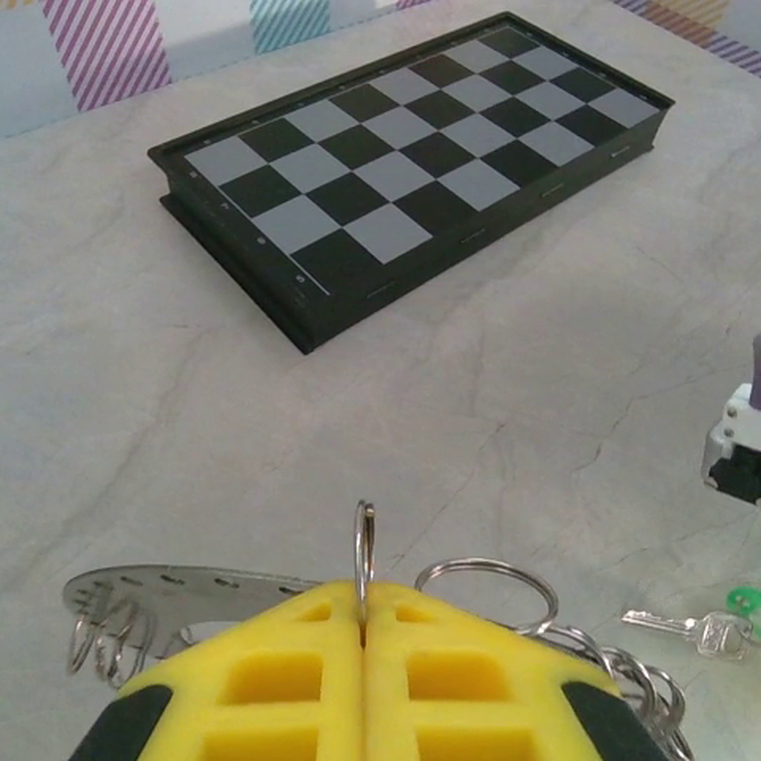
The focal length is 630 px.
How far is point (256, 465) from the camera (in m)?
0.330
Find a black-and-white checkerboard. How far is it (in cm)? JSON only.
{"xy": [365, 173], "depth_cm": 41.2}
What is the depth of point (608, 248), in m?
0.439
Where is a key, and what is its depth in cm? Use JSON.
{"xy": [722, 634], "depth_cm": 28.8}
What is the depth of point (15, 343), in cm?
37.1
